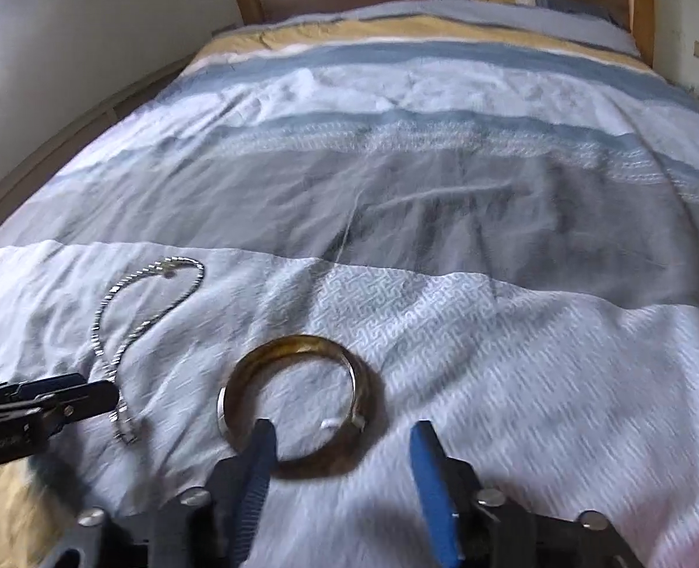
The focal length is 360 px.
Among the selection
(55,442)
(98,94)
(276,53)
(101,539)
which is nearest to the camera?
(101,539)

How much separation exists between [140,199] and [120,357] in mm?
234

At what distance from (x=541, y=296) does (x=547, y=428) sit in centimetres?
7.0

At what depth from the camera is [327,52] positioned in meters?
0.830

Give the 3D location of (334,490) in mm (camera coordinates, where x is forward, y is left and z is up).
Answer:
(126, 6, -82)

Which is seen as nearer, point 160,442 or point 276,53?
point 160,442

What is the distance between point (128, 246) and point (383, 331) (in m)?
0.253

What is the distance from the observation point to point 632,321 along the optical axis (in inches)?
5.59

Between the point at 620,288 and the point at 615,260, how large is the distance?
0.95 inches

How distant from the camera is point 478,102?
0.380 meters

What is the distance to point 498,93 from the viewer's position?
40.5 cm

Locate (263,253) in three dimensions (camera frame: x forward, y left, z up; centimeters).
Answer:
(23.8, 5.7, 2.1)

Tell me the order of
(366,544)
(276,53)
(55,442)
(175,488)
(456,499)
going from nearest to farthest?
(456,499) < (366,544) < (175,488) < (55,442) < (276,53)

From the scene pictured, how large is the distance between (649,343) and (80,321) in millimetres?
381

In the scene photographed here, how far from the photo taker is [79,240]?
0.337m

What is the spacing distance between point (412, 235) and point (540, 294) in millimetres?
86

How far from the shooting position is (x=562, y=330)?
15.1cm

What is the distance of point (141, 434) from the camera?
0.527 ft

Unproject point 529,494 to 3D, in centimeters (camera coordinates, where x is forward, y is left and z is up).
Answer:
(10.6, -6.9, -7.6)

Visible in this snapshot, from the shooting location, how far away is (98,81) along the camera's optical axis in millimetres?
1196

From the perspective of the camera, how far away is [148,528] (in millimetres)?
55

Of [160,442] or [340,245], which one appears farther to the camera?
[340,245]
